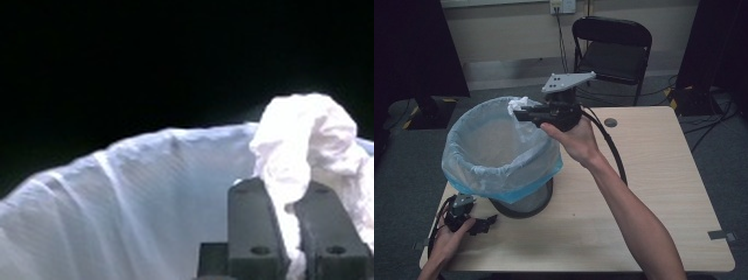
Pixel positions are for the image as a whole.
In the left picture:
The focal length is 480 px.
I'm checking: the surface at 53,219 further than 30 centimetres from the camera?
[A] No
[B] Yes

[A]

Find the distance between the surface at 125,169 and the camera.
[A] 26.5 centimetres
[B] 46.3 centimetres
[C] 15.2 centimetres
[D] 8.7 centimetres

[A]

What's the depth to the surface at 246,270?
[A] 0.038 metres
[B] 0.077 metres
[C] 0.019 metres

[B]

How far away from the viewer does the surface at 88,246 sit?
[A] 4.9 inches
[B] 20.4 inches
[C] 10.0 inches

[C]

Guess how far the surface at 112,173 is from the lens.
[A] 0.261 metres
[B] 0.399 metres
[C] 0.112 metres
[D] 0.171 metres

[A]

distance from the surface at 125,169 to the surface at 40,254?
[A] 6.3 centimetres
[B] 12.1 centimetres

[A]

